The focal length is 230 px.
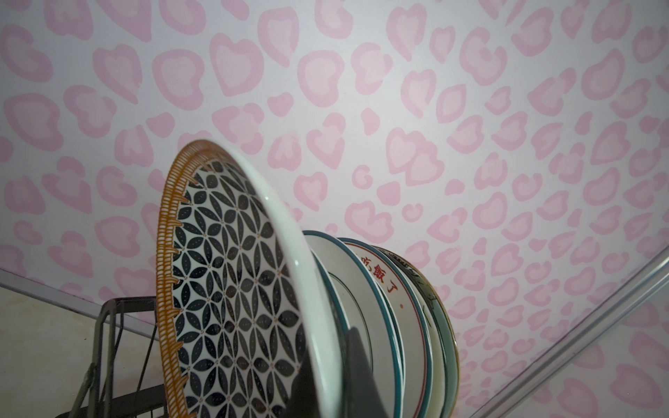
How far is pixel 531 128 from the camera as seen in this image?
408 millimetres

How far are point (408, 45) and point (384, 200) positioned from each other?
227 mm

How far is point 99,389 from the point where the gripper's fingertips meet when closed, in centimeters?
17.7

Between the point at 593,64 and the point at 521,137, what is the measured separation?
0.471ft

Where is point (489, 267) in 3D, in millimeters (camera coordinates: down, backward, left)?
(113, -495, -335)

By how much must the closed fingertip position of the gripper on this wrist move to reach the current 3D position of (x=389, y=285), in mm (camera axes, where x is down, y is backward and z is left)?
(19, -137, -57)

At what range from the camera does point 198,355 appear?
7.31 inches

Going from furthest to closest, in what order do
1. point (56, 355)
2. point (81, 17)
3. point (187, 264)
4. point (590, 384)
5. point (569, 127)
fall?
point (590, 384), point (569, 127), point (56, 355), point (81, 17), point (187, 264)

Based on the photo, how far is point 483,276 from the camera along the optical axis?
0.50 m

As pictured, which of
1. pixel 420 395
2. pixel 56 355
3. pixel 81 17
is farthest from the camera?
pixel 56 355

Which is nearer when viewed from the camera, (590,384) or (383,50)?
(383,50)

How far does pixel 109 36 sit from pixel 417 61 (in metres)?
0.42

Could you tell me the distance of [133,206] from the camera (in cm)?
37.7

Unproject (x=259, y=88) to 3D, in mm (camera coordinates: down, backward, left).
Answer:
(-166, -343, 106)

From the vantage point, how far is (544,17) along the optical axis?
0.35m

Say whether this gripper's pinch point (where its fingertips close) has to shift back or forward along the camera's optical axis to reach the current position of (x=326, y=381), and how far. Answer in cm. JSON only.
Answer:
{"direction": "back", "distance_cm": 3.6}

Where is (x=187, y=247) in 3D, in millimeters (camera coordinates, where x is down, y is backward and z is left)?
(28, -187, 115)

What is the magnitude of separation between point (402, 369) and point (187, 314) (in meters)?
0.19

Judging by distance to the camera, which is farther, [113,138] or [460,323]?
[460,323]

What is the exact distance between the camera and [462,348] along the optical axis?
0.57 m

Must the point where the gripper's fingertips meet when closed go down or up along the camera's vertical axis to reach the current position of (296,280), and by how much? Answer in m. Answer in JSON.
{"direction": "up", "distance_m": 0.032}

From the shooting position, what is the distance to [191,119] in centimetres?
34.5

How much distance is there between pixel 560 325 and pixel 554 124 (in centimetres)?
46.6

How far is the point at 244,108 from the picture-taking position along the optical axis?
349 mm

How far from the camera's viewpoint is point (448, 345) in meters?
0.21

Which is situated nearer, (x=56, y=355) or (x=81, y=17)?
(x=81, y=17)

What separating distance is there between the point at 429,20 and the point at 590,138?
36.4 cm
